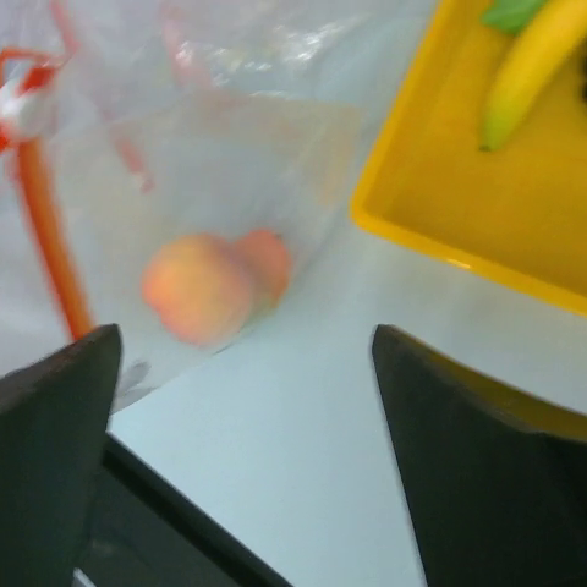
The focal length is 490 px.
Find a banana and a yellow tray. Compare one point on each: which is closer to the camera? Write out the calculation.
Banana: pixel (564, 23), depth ≈ 31.5 cm
Yellow tray: pixel (531, 214), depth ≈ 37.3 cm
Depths: 31.5 < 37.3
Answer: banana
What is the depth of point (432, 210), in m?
0.403
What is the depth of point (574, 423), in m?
0.081
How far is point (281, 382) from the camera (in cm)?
44.7
